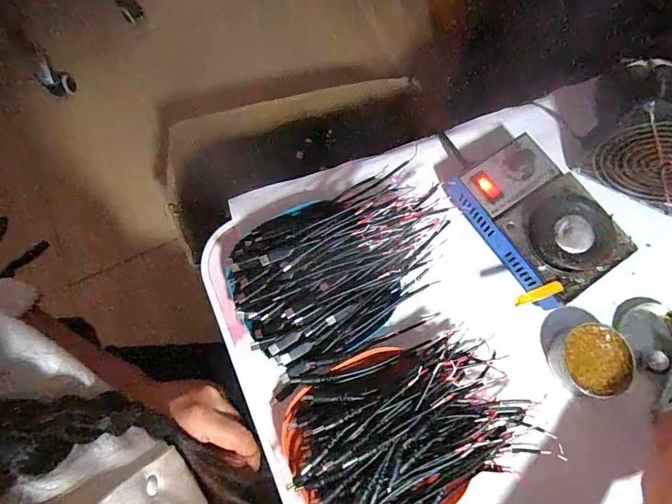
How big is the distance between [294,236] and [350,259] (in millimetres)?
52

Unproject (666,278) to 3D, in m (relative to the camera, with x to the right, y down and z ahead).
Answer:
(0.328, 0.026, 0.391)

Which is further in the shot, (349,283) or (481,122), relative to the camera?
(481,122)

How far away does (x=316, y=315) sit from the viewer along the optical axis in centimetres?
34.3

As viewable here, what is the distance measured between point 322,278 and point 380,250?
5.4cm

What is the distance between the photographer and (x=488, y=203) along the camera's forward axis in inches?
14.68

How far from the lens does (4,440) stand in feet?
0.696

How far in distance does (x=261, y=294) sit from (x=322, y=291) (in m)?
0.051

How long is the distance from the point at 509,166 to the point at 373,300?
185 millimetres

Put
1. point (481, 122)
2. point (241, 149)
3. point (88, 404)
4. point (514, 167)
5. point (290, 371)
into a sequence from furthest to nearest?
point (241, 149), point (481, 122), point (514, 167), point (290, 371), point (88, 404)

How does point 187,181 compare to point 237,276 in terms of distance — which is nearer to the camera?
point 237,276

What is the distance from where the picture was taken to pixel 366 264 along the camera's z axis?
349 mm

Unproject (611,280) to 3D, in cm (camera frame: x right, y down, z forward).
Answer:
(27.2, 2.8, 39.0)

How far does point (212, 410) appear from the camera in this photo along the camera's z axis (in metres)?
0.347

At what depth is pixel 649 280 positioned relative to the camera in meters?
0.390

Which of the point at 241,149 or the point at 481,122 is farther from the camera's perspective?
the point at 241,149

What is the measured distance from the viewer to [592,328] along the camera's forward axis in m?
0.353

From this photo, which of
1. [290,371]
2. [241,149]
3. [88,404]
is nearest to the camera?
[88,404]

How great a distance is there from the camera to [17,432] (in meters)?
0.218

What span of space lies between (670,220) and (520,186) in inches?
6.82

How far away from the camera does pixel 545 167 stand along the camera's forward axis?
1.249 feet

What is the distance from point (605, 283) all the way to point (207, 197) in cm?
68.7

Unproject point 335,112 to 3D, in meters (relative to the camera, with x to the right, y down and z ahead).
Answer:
(-0.001, -0.256, 0.754)
